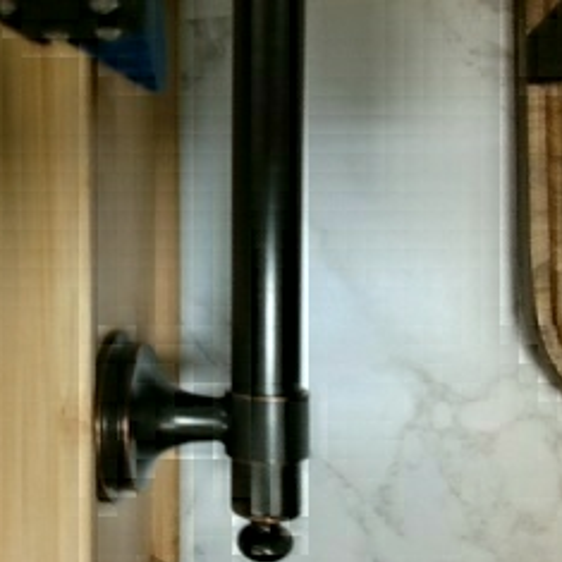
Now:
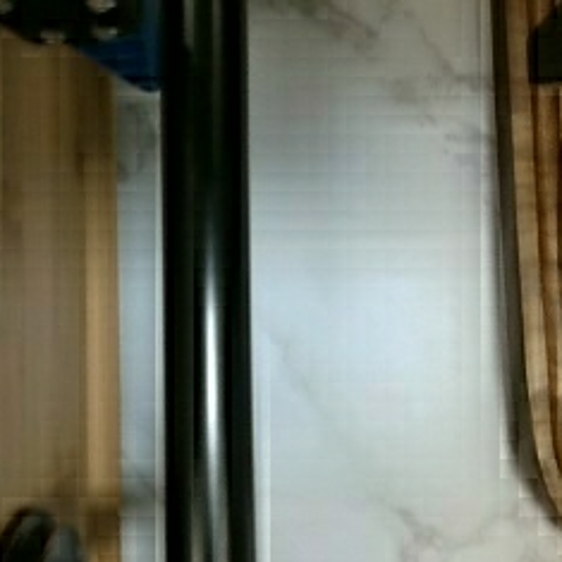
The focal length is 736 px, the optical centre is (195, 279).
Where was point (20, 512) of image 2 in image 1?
[113, 332]
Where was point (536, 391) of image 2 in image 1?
[539, 264]
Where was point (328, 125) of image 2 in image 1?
[368, 40]
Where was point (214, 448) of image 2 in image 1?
[274, 277]
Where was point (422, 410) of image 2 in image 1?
[440, 287]
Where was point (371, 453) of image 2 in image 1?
[395, 323]
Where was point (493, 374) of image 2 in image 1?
[503, 256]
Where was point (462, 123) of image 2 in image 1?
[484, 39]
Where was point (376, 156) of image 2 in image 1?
[408, 67]
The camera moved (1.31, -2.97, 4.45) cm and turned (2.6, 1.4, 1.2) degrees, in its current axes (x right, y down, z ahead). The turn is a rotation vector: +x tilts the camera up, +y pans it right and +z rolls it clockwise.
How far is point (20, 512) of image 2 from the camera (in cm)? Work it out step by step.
In image 1: (113, 332)
Lens distortion: small
With the camera's turn undone = (113, 332) rotated by (-2.6, -1.4, -1.2) degrees = (96, 368)
Disparity in y = 368 - 512 = -144 px
Pixels from centre = 368 - 279 = 89 px
Depth = (focal length * move down - pixels from centre * move ahead) / disparity = (736 * (-2.97) - 89 * 4.45) / (-144) = (-2185.92 - 396.05) / (-144) = -2581.97 / (-144) = 17.9 cm
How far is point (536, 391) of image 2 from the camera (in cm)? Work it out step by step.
In image 1: (539, 264)
Lens distortion: small
With the camera's turn undone = (539, 264) rotated by (-2.6, -1.4, -1.2) degrees = (517, 290)
Disparity in y = 290 - 391 = -101 px
Pixels from centre = 290 - 279 = 11 px
Depth = (focal length * move down - pixels from centre * move ahead) / disparity = (736 * (-2.97) - 11 * 4.45) / (-101) = (-2185.92 - 48.95) / (-101) = -2234.87 / (-101) = 22.1 cm
